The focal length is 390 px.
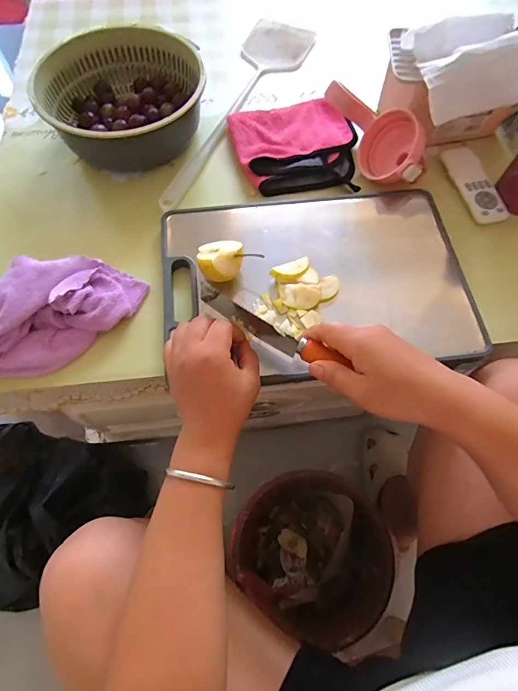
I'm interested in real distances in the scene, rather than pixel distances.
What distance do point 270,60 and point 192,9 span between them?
0.689ft

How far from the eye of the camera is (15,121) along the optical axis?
0.586m

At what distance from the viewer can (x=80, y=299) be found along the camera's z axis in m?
0.419

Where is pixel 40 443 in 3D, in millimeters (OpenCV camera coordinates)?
(-373, 167, 667)

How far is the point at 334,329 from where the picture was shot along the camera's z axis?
13.09 inches

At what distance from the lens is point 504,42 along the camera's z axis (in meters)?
0.439

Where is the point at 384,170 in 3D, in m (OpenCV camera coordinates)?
(0.170, -0.236, 0.528)

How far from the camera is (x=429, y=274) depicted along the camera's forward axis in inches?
18.26

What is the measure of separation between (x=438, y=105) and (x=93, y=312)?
1.489 ft

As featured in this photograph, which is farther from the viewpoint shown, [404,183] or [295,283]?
[404,183]

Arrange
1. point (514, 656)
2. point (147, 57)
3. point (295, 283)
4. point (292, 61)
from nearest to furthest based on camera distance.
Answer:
1. point (514, 656)
2. point (295, 283)
3. point (147, 57)
4. point (292, 61)

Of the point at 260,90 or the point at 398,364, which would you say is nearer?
the point at 398,364

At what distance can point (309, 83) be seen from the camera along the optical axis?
2.083ft

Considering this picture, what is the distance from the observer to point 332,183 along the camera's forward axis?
1.723 ft

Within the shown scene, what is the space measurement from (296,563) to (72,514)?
376 mm

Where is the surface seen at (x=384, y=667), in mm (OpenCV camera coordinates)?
(141, 361, 438)

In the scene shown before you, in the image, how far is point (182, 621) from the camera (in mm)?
302

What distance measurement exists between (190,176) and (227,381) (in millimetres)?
332

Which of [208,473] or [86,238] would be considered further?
[86,238]

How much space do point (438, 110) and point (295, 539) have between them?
63.7 cm

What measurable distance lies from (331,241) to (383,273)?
0.074 metres

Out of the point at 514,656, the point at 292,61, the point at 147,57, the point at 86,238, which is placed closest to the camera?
the point at 514,656

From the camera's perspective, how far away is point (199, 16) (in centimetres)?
70.8
